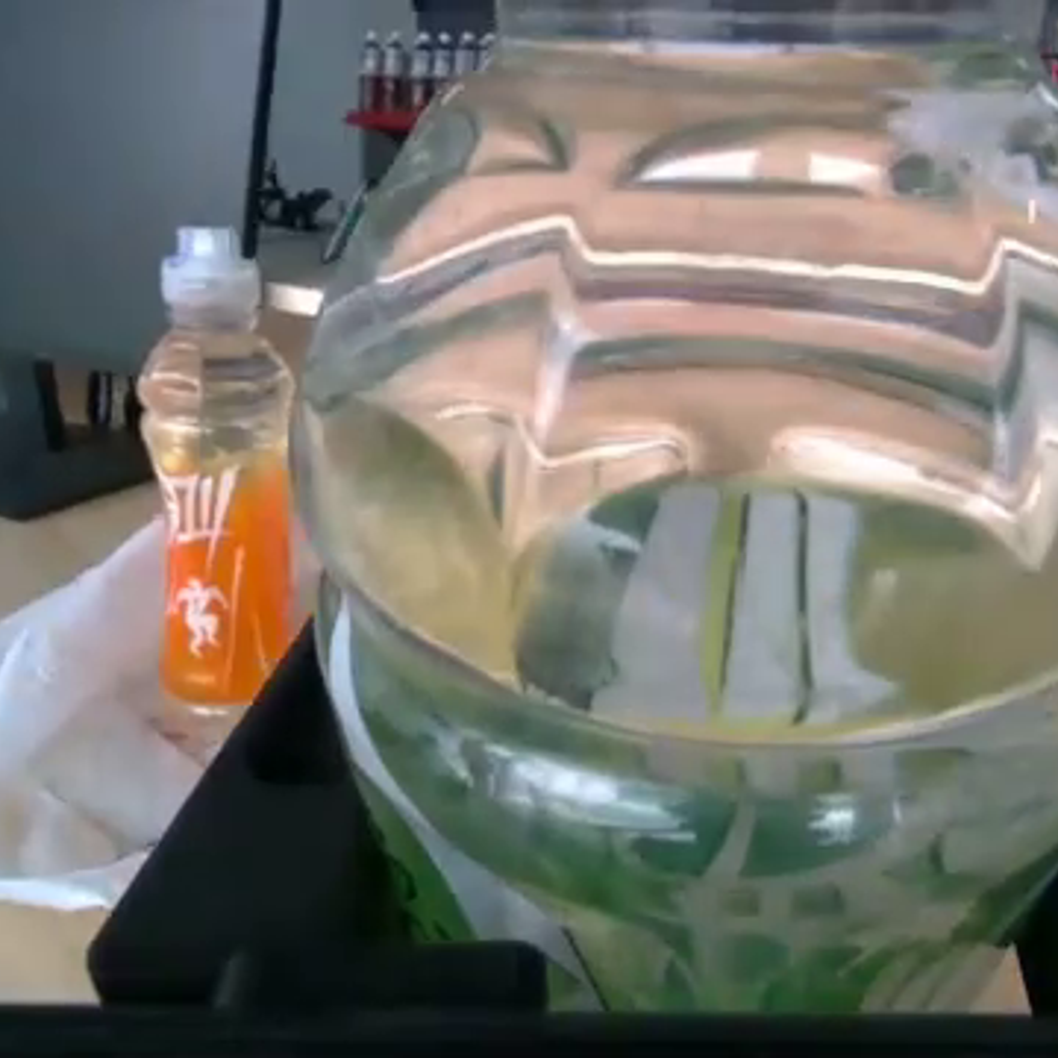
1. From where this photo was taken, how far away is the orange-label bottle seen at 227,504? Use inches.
I'd say 17.0 inches.
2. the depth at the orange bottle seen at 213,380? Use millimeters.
Approximately 416 millimeters.
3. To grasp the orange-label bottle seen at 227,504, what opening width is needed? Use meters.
Looks like 0.055 meters.
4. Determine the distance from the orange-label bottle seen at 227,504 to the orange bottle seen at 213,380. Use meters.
roughly 0.056 meters
